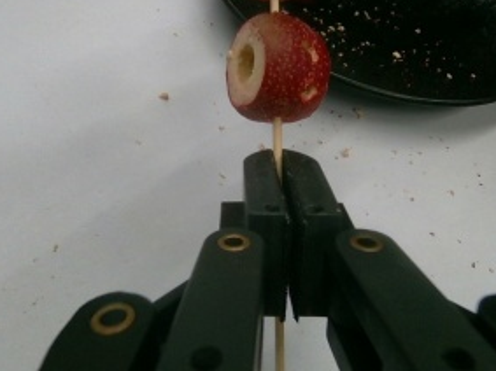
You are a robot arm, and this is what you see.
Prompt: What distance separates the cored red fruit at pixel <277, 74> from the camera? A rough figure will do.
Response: The depth is 90 mm.

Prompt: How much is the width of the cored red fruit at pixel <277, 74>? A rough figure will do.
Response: It measures about 27 mm.

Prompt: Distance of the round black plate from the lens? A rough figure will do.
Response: It's 240 mm away.

